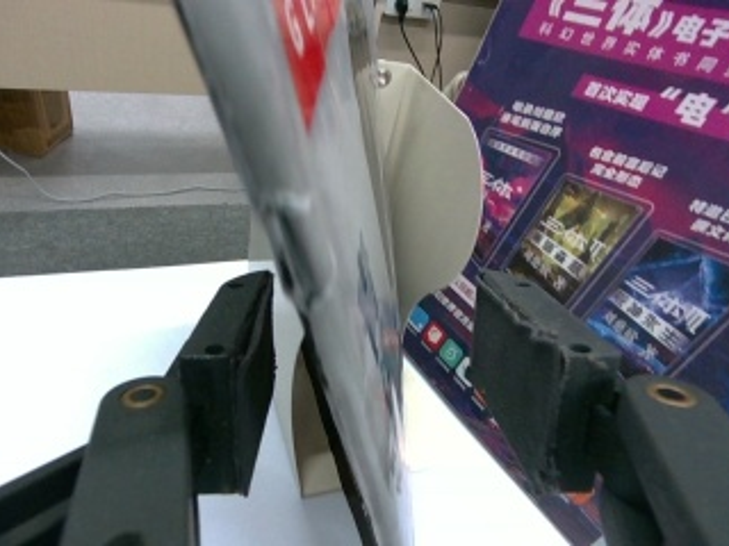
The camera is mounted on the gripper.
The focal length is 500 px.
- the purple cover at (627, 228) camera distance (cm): 22
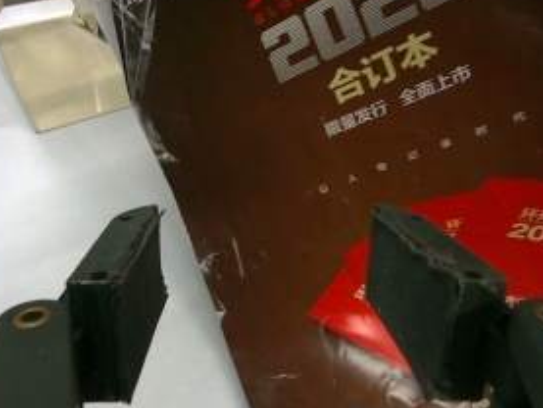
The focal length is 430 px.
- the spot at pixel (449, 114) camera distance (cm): 18
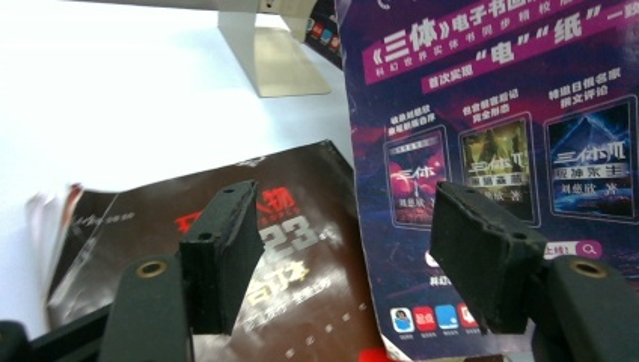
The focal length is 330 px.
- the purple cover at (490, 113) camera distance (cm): 20
